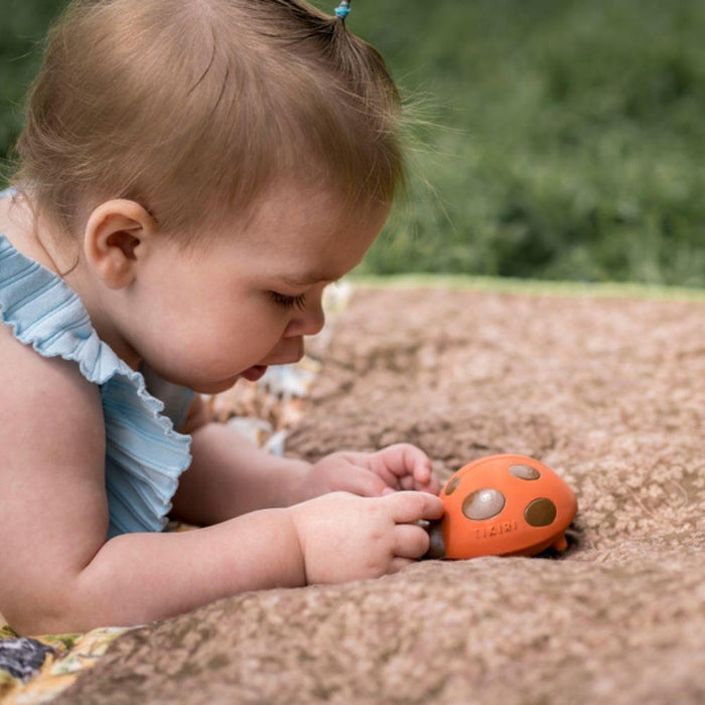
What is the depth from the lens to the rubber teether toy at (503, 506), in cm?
81.4
